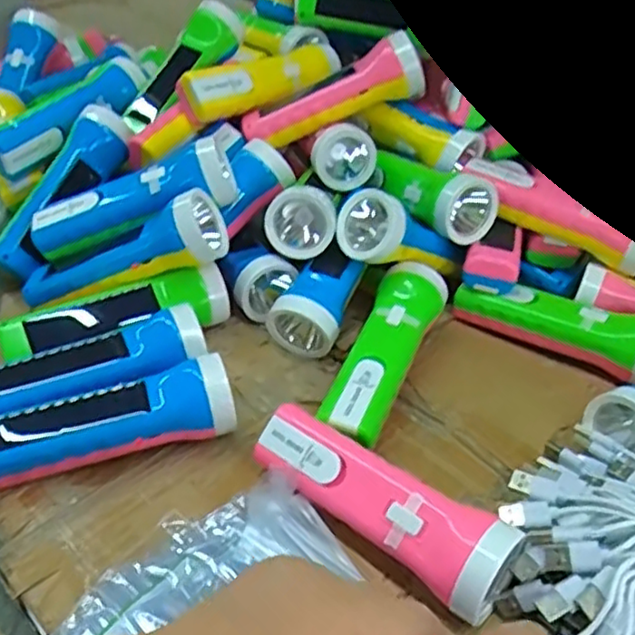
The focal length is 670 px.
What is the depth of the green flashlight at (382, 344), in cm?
47.5
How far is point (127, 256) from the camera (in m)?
0.477
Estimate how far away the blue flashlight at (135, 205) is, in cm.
52.0
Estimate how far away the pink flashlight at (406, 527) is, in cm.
38.1
